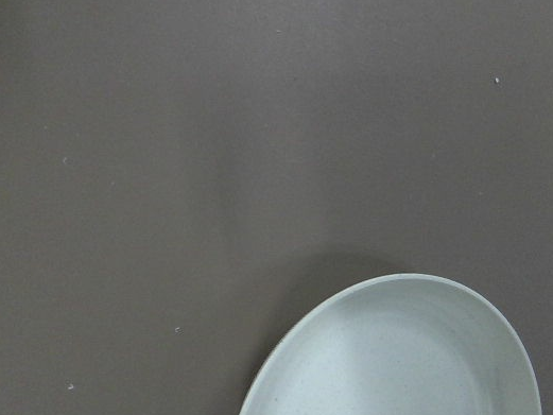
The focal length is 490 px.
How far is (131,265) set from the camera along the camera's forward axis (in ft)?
0.779

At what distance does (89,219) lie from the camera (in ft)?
0.757

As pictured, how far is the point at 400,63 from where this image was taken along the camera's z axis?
1.003 feet

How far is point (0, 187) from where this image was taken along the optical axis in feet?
0.709

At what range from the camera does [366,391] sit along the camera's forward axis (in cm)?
28.6

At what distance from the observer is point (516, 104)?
13.46 inches

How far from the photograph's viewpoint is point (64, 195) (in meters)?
0.227

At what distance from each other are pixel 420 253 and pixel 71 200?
8.02 inches

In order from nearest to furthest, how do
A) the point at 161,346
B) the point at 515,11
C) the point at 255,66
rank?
1. the point at 161,346
2. the point at 255,66
3. the point at 515,11

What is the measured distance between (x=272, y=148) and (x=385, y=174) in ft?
0.244

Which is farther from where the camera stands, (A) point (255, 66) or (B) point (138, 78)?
(A) point (255, 66)

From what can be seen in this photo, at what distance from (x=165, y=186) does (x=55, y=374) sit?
102 mm

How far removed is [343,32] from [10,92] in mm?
181

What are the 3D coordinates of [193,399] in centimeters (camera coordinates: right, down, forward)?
(-4.2, 9.8, 24.7)

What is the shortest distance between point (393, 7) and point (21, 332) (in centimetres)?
27.1

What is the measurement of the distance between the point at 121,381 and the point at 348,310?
0.409 feet

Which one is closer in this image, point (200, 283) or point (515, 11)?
point (200, 283)

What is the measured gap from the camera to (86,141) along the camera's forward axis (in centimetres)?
23.2

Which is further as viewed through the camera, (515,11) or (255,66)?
(515,11)

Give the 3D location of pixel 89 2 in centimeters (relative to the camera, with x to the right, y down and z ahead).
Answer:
(-9.0, -9.8, 23.5)

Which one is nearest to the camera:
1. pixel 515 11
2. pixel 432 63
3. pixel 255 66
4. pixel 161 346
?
pixel 161 346

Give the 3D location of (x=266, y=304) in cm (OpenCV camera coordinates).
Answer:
(-0.5, 5.2, 26.6)

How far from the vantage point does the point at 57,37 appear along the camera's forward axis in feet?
0.750
